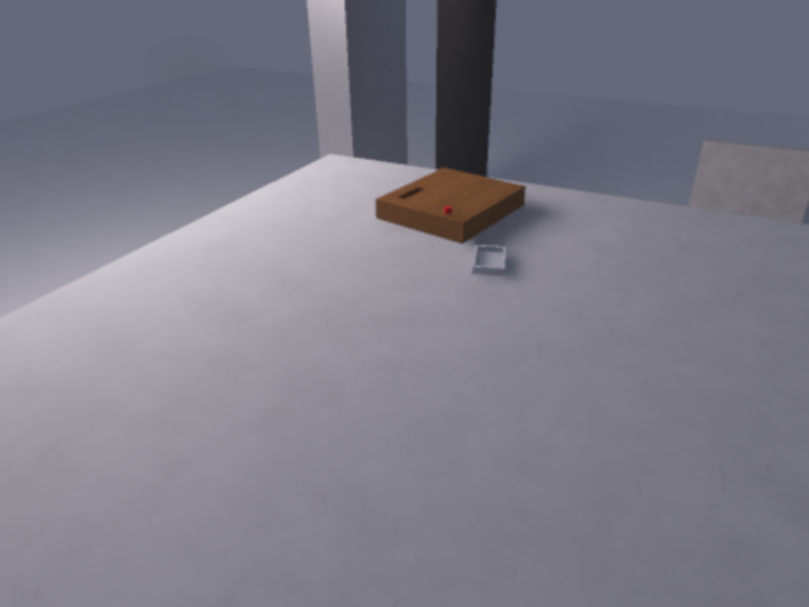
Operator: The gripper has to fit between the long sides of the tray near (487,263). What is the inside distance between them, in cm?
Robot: About 3.7 centimetres.
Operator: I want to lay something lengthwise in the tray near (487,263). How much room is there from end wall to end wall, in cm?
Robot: About 6.2 centimetres.
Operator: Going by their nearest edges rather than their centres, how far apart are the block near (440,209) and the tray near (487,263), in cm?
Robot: About 3.1 centimetres.
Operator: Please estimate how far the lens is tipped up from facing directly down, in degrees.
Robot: About 60 degrees.
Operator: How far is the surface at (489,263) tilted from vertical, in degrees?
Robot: About 85 degrees.
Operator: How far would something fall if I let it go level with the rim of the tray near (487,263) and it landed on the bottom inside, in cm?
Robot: About 0.8 centimetres.
